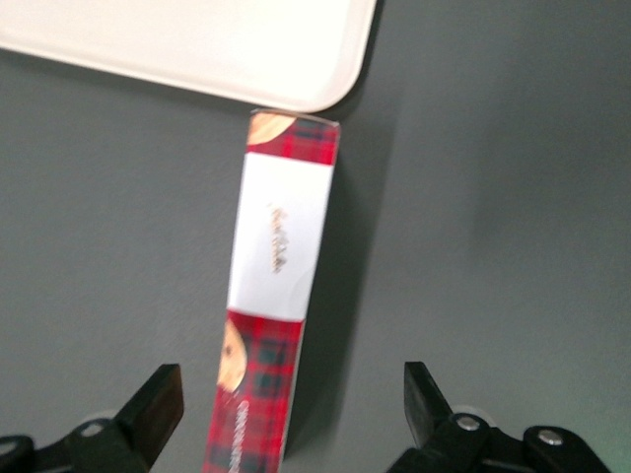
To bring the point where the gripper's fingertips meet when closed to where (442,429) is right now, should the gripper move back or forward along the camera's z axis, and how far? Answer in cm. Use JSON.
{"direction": "back", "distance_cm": 6.2}

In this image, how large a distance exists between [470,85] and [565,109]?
0.198 ft

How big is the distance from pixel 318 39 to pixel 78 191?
0.195 metres

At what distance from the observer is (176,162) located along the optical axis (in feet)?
0.851

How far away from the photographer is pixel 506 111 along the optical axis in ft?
0.783

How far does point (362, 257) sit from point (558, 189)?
0.132 meters

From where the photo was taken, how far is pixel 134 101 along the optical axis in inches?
10.08

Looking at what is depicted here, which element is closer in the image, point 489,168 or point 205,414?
point 489,168

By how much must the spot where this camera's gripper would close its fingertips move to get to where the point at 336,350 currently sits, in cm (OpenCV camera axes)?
(2.5, 2.4, 10.5)

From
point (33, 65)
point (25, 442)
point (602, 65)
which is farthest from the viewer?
point (33, 65)

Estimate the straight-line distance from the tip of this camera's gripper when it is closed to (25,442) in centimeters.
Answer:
9.1

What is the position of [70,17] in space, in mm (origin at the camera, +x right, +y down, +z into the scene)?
(-162, -147, 250)

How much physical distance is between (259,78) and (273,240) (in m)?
0.127

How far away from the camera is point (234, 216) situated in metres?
0.261

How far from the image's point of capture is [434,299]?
0.848 feet

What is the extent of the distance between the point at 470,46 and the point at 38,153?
0.976 feet

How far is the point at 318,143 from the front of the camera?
0.170m

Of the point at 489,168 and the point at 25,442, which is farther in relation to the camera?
the point at 489,168

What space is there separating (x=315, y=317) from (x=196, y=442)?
0.136 metres

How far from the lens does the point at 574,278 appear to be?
24.9 cm

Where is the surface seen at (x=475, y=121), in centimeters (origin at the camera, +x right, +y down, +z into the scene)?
(9.9, -7.6, 24.1)

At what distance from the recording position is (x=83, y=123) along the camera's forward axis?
0.856 feet

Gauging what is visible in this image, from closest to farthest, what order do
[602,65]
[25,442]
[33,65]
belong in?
[25,442], [602,65], [33,65]

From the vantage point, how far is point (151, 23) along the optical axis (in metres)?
0.246

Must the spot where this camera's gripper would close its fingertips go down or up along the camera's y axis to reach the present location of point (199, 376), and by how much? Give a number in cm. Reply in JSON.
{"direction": "down", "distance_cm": 4.7}

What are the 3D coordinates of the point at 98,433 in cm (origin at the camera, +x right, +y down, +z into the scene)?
(-5.9, 5.2, 10.2)
